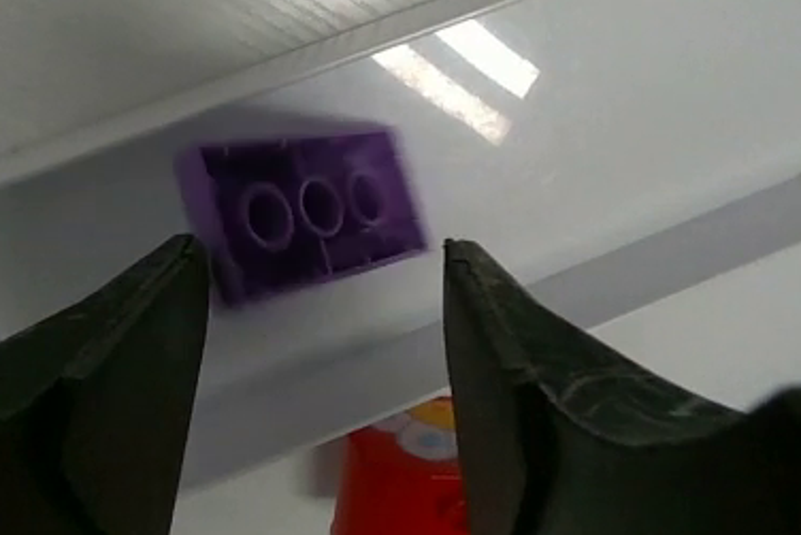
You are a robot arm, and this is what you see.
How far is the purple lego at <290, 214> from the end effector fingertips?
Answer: 3.2 centimetres
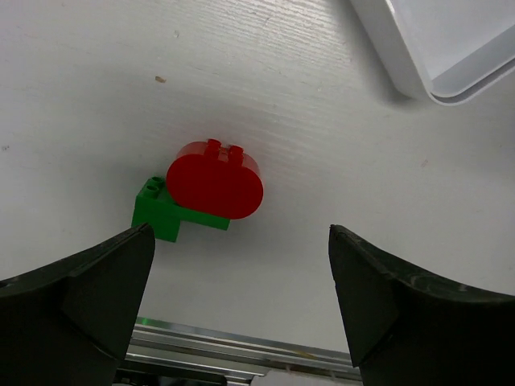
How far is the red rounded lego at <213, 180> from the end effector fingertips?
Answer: 6.3 centimetres
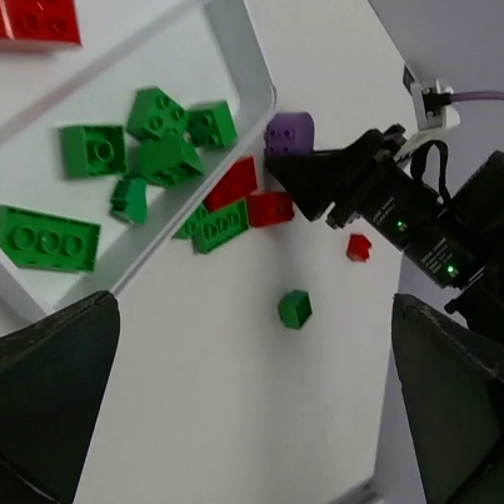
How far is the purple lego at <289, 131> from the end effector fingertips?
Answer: 35.2 centimetres
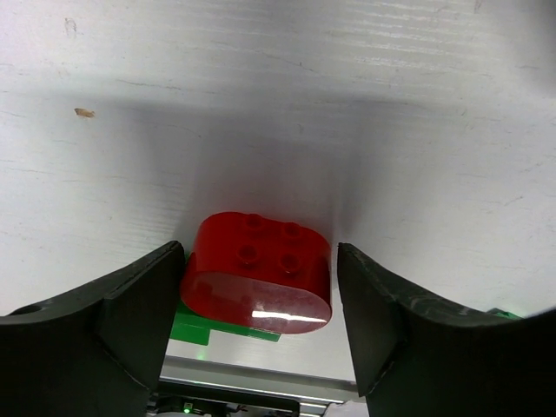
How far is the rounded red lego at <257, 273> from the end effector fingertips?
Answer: 2.4 centimetres
